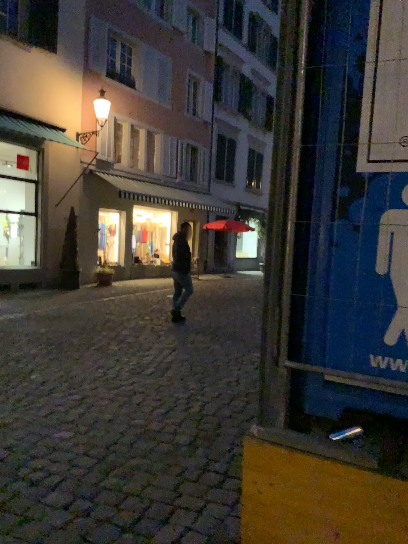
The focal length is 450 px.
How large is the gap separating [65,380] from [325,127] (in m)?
3.44

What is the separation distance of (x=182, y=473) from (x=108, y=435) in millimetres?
744

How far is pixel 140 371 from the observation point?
4.54 meters

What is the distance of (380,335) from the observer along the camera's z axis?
5.83 ft

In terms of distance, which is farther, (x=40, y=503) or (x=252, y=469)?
(x=40, y=503)

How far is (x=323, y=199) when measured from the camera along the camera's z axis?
1883mm

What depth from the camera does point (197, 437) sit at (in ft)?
10.00

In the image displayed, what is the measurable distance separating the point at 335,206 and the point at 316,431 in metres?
0.95

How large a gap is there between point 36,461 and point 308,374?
186cm

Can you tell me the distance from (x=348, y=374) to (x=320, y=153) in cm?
92

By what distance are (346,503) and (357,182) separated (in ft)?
4.05

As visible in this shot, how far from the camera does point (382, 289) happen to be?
1.76 meters

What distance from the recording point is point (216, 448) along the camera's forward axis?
290 centimetres

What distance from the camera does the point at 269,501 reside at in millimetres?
1848

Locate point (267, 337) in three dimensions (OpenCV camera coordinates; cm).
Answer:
(27, 31, 192)

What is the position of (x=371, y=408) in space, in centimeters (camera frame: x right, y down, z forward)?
(67, 56, 179)

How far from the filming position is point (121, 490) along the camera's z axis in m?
2.42

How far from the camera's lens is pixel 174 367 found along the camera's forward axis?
468 centimetres

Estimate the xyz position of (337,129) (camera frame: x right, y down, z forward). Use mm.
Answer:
(546, -553, 1827)
